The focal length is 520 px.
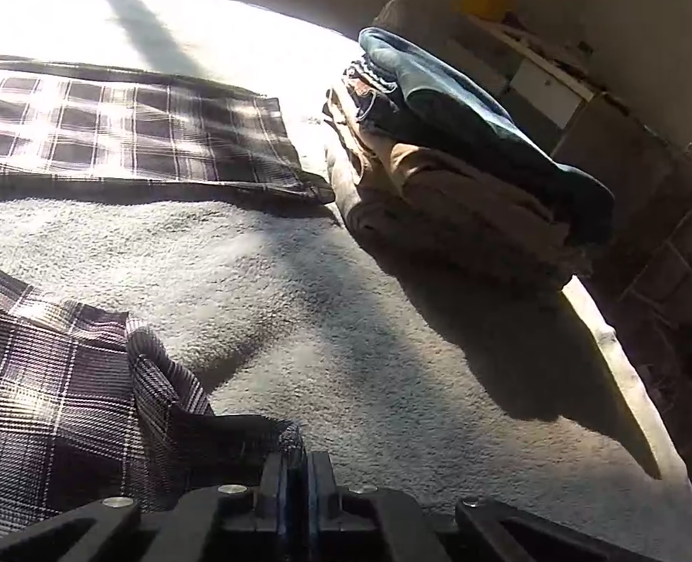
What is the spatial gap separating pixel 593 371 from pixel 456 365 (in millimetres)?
186

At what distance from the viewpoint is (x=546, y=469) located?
0.984ft

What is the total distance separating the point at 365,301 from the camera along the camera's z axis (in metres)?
0.340

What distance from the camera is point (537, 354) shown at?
39.9 centimetres

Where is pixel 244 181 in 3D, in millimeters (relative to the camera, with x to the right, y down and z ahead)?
(-75, -75, 385)

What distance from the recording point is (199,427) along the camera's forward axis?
0.169 metres

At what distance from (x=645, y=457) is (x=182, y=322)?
0.381 meters

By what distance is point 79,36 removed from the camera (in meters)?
0.513

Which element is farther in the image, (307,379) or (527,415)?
(527,415)

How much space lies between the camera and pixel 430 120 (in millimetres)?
377

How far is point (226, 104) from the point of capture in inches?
19.48

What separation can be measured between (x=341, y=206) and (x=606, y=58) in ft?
5.326

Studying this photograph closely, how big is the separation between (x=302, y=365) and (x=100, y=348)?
0.343ft

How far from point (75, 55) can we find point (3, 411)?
17.01 inches

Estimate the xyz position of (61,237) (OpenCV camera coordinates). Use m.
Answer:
(-0.158, -0.028, 0.266)

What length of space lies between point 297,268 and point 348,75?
24.7 cm

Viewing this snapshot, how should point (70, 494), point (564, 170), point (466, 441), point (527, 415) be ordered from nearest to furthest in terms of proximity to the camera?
point (70, 494) < point (466, 441) < point (527, 415) < point (564, 170)

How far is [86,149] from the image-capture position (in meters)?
0.341

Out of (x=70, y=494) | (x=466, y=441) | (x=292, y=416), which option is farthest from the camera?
(x=466, y=441)

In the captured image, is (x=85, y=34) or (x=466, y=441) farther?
(x=85, y=34)

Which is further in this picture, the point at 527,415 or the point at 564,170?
the point at 564,170

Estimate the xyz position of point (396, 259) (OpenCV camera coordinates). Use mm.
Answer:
(39, -16, 399)

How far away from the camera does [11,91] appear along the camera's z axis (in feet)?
1.181
